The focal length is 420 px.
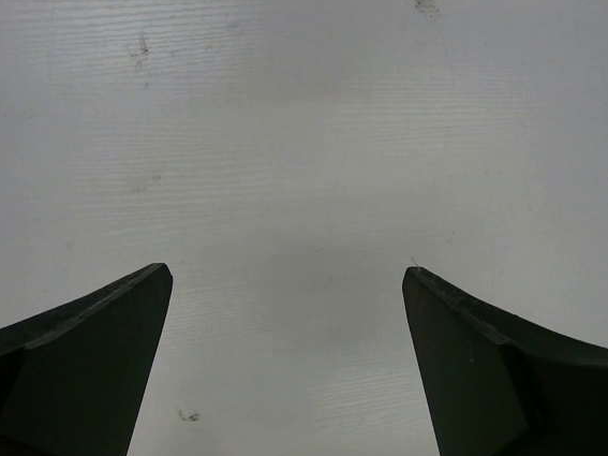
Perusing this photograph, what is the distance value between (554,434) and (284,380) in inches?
11.65

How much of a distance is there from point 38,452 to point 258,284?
0.787ft

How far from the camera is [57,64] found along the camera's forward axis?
25.7 cm

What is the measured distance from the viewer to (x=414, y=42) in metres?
0.295

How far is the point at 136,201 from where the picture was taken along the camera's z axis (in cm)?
28.5

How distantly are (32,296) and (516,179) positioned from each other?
373 mm

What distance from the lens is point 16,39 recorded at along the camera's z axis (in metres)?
0.250

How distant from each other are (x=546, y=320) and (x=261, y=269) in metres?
0.263

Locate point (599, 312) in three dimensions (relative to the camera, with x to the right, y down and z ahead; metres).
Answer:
(0.274, 0.079, 0.385)

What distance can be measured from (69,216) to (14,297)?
70 mm

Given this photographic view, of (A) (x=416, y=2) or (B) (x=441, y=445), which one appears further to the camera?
(A) (x=416, y=2)

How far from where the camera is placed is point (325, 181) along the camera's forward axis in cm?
30.7

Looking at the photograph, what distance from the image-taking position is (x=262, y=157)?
11.57 inches

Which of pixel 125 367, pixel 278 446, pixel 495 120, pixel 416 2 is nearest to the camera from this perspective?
pixel 125 367

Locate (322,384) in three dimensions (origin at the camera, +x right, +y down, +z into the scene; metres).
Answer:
(0.015, 0.130, 0.348)

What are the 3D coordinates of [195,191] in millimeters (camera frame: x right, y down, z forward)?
(-75, -25, 291)

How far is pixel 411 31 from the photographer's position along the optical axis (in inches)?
11.52

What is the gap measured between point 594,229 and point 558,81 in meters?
0.134

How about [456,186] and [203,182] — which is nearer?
[203,182]

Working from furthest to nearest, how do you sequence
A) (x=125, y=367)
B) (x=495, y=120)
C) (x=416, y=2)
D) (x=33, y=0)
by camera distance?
(x=495, y=120) > (x=416, y=2) > (x=33, y=0) > (x=125, y=367)

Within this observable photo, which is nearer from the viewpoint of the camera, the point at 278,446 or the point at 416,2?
the point at 416,2

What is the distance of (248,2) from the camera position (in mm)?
269

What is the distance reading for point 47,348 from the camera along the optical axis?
7.9 cm
